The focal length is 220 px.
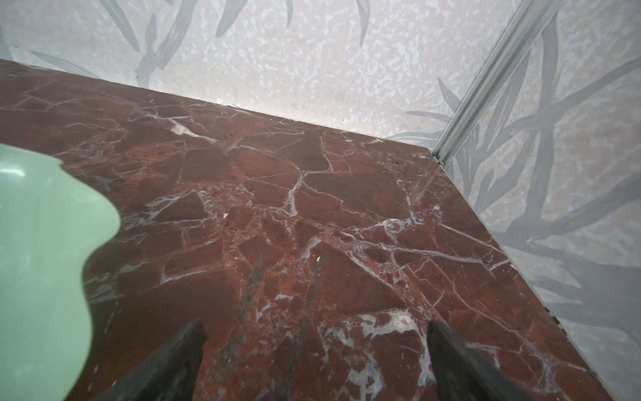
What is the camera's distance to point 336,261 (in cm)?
22.0

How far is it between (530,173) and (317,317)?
0.387m

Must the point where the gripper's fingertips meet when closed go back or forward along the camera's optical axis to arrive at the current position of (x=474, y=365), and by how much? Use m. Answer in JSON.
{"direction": "back", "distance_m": 0.027}

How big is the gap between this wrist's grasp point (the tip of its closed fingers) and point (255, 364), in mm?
82

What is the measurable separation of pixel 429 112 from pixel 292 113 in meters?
0.279

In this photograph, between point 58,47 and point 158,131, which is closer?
point 158,131

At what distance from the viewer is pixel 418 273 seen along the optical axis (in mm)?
232

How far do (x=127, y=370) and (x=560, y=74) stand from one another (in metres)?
0.561

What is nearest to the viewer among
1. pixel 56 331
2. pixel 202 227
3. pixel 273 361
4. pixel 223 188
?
pixel 56 331

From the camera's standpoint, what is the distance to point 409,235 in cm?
26.8

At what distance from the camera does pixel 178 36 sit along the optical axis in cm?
36.5

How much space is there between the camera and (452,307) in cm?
21.3

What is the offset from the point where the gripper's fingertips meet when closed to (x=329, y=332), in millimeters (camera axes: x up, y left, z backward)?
(-44, -15, -79)

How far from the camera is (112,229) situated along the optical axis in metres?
0.124

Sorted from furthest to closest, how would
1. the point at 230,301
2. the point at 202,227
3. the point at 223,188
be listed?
1. the point at 223,188
2. the point at 202,227
3. the point at 230,301

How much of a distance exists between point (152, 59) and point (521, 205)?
0.640 m

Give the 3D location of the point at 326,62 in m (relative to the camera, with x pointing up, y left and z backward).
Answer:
(0.230, -0.026, -0.398)

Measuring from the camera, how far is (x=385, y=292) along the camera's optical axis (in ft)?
0.683

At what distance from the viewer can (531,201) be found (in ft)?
1.097

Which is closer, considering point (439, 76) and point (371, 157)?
point (371, 157)

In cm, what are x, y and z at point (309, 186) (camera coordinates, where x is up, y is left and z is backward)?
(1.9, 0.3, -29.2)

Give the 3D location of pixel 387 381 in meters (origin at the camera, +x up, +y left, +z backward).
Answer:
(-0.119, -0.053, -0.159)

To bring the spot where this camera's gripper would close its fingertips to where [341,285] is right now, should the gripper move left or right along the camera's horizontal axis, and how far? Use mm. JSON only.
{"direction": "right", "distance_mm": 27}

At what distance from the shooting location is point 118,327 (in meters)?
0.144

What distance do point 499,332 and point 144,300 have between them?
0.298m

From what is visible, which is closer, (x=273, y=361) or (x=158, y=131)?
(x=273, y=361)

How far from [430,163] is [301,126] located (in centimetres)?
24.4
